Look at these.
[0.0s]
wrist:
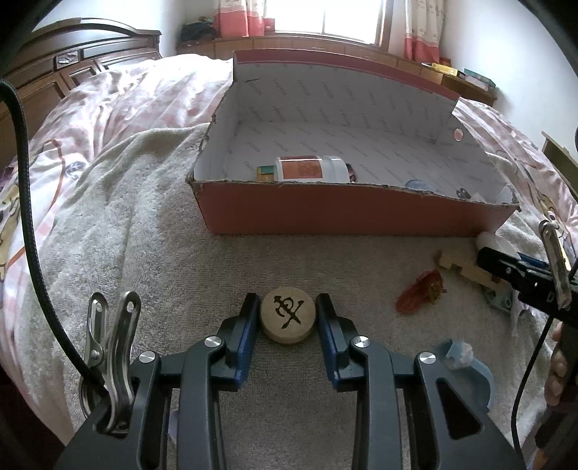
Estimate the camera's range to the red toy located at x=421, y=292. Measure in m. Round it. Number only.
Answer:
0.12
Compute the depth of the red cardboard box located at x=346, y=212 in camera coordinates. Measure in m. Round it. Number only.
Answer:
0.13
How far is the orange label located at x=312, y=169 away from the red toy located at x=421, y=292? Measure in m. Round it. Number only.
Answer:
0.10
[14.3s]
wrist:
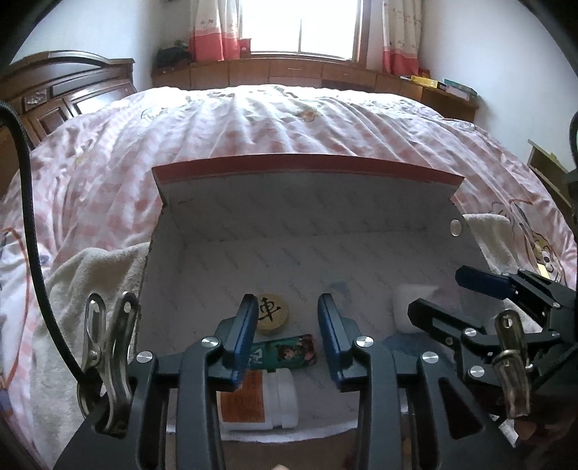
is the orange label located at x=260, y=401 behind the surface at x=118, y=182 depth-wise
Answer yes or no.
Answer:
No.
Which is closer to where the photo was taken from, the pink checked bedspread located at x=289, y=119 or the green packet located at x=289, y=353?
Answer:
green packet
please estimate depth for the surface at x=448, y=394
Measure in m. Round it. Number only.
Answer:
0.05
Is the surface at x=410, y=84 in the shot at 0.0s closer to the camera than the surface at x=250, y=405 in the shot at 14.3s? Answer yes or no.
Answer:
No.
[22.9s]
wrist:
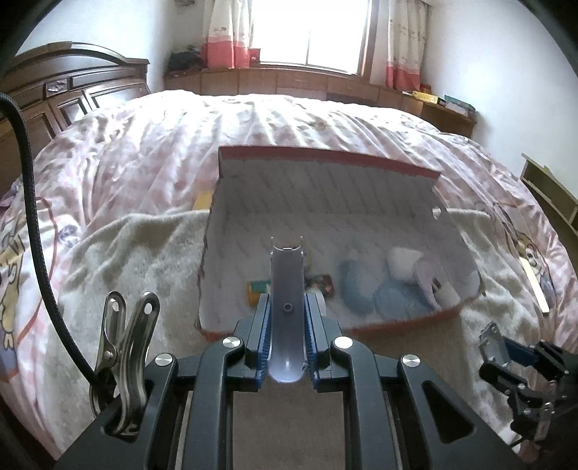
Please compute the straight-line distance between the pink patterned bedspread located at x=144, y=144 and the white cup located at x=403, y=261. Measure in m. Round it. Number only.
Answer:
0.56
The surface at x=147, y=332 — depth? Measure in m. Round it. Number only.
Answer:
0.07
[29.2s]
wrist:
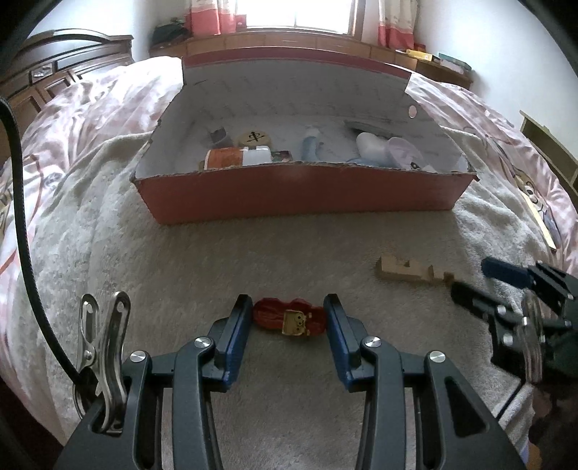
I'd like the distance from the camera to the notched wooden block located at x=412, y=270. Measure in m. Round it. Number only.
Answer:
0.13
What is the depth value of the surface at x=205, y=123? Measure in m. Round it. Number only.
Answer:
0.23
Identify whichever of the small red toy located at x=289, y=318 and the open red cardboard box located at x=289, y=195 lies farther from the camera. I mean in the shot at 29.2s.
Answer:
open red cardboard box
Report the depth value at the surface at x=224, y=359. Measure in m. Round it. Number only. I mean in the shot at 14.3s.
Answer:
0.07
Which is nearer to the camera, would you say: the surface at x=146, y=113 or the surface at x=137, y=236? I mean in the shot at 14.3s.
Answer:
surface at x=137, y=236
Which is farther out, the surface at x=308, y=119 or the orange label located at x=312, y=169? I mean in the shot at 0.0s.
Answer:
surface at x=308, y=119
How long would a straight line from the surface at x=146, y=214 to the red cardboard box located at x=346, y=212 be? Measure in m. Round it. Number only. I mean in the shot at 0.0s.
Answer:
0.15
